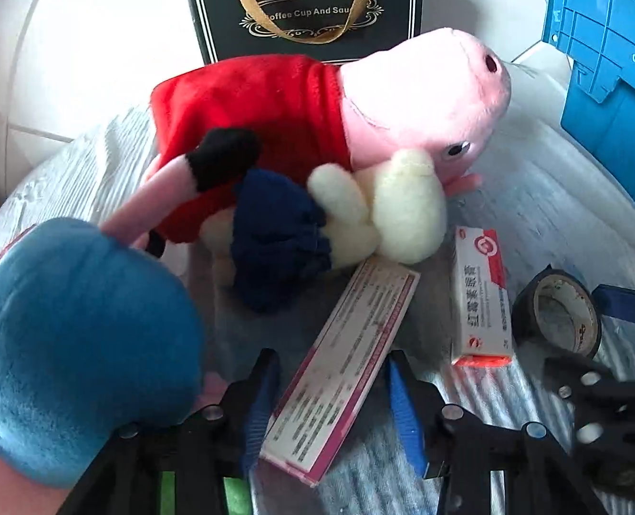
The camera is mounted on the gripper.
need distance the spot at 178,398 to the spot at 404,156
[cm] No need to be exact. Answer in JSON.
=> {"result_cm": 12}
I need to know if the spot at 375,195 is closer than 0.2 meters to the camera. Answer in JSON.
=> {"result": true}
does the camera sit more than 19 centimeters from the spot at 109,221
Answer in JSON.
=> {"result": false}
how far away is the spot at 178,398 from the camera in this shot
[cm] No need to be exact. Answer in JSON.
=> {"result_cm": 8}
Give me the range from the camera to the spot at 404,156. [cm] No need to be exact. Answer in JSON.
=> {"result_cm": 11}
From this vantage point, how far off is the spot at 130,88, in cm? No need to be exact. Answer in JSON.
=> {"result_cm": 35}
